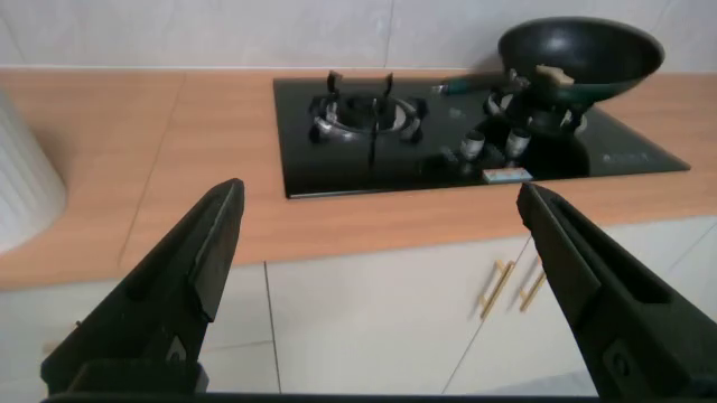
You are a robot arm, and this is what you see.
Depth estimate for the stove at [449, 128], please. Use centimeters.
64.5 cm
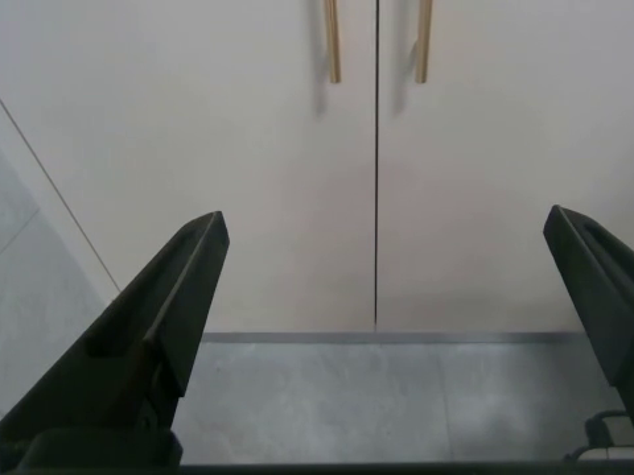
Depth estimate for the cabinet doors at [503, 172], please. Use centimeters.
43.6 cm
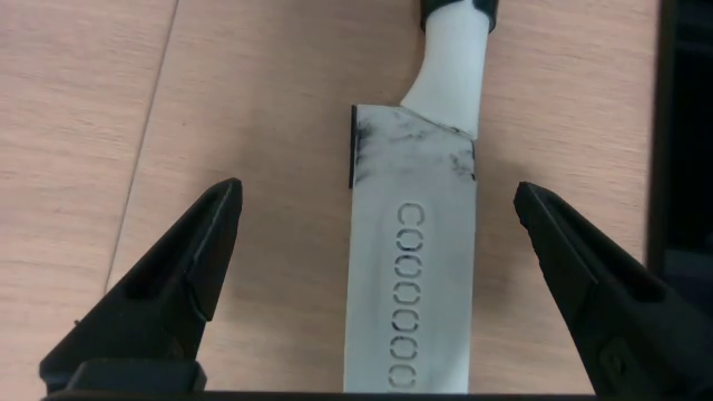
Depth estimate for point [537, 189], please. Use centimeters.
11.6 cm
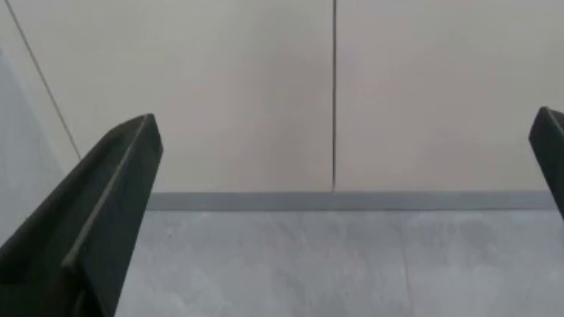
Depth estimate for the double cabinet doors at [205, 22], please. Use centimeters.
56.4 cm
